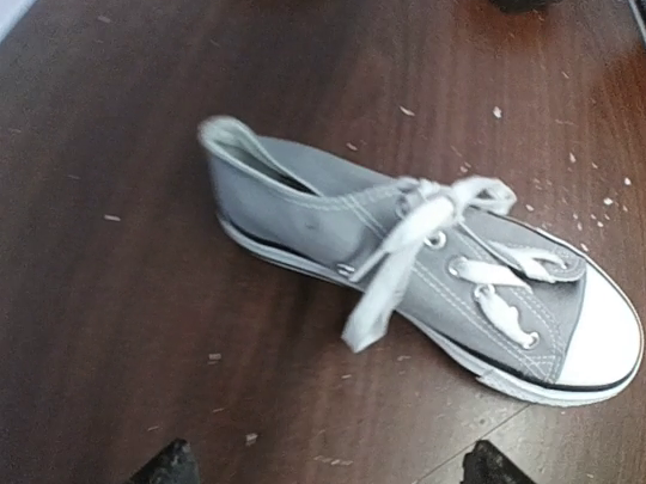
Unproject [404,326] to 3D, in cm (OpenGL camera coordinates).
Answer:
(4.4, -4.6, -21.2)

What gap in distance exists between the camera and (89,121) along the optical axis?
0.264m

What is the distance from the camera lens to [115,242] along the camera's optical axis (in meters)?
0.230

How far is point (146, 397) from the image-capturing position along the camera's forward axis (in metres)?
0.198

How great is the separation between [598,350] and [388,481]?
0.126 metres

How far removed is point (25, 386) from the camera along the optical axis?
0.644ft

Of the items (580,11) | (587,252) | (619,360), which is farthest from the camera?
(580,11)

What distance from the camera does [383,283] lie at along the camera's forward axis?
0.159m

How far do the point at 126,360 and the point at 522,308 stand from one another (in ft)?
0.684

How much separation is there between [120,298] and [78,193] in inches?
3.42

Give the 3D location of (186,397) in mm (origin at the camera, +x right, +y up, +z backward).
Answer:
(-74, -83, -198)

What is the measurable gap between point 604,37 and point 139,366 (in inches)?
19.41

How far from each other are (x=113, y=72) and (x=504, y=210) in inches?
12.13

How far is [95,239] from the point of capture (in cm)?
23.0

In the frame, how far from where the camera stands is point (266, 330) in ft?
0.694

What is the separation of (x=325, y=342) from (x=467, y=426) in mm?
91

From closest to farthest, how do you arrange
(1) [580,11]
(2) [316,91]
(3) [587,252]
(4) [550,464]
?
(4) [550,464] → (3) [587,252] → (2) [316,91] → (1) [580,11]

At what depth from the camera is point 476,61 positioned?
0.926ft

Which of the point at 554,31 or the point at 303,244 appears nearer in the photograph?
the point at 303,244

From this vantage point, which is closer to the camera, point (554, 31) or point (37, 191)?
point (37, 191)

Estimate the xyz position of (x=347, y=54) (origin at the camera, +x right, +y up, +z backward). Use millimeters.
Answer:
(18, 142, -282)

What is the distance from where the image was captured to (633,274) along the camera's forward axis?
22.1 cm
